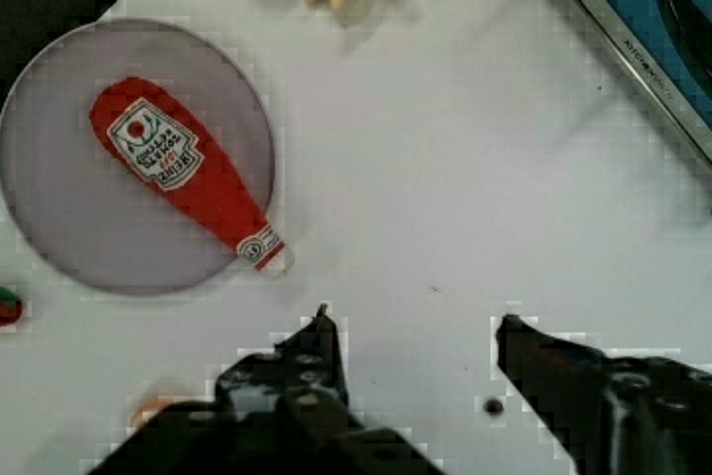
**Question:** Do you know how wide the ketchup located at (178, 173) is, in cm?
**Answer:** Approximately 6.1 cm.

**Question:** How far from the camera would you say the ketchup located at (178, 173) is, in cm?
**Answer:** Approximately 49.9 cm.

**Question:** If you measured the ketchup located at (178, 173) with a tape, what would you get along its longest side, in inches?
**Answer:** Approximately 8.3 in.

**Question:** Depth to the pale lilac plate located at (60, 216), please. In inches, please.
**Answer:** Approximately 20.9 in.

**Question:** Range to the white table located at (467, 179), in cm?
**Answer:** Approximately 54.4 cm.

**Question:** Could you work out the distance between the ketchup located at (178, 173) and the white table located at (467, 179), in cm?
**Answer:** Approximately 25.2 cm.

